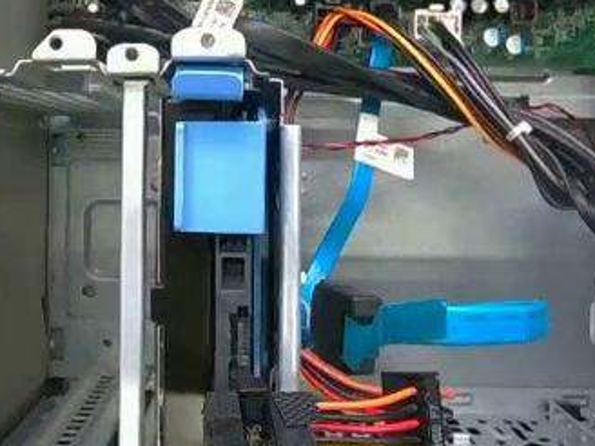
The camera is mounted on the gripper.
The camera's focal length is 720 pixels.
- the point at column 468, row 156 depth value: 13.0 in
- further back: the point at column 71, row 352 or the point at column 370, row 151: the point at column 71, row 352
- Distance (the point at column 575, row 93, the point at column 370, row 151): 4.5 in
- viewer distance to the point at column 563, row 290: 13.3 in
